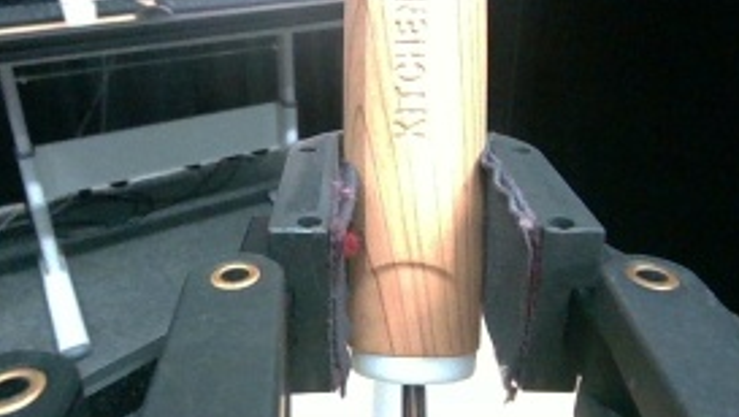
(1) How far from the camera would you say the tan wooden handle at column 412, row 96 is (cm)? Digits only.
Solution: 9.6
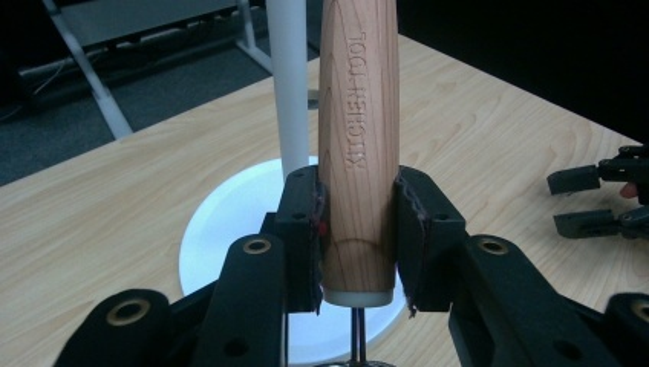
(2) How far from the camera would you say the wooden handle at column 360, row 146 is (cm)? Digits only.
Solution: 9.5
